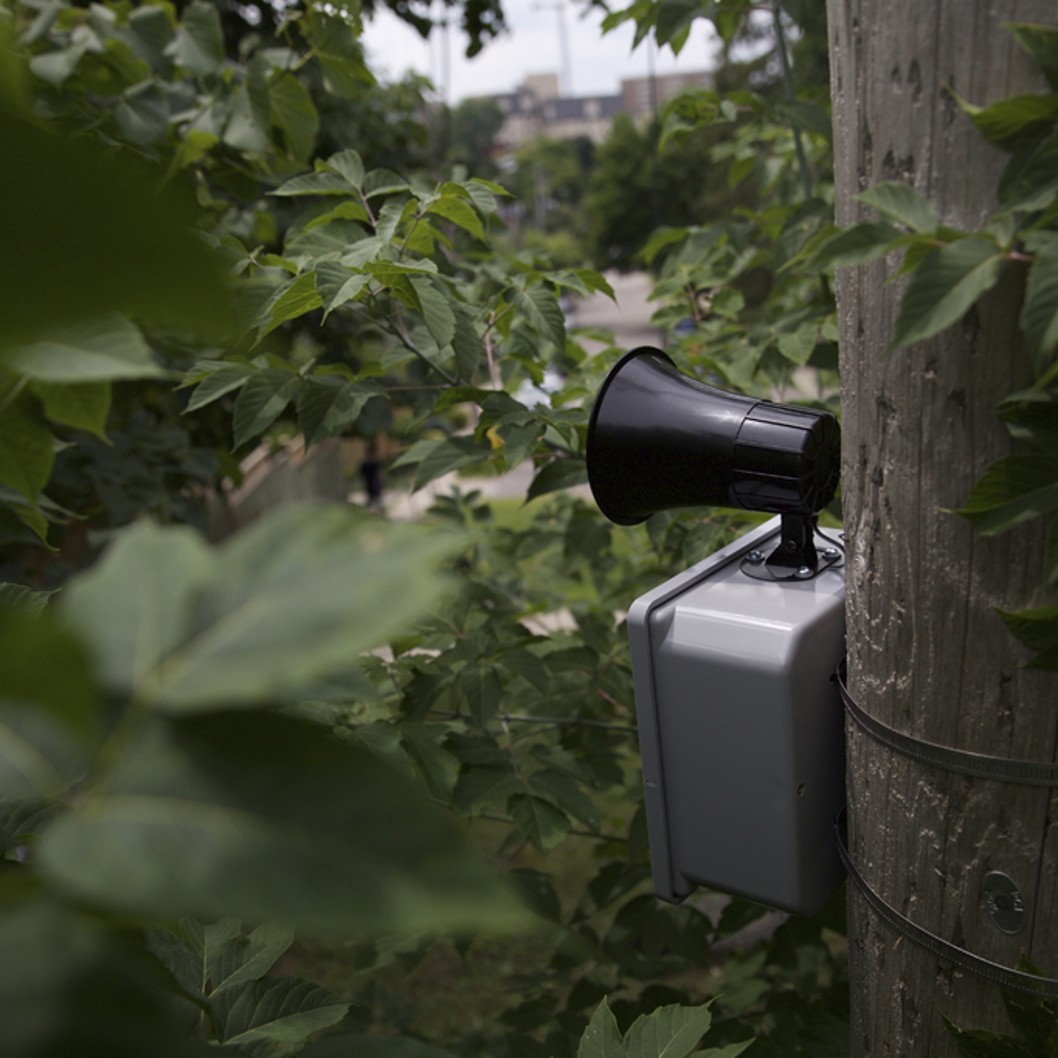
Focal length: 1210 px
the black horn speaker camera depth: 871 millimetres
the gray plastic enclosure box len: 244 millimetres
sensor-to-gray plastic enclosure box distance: 816 millimetres
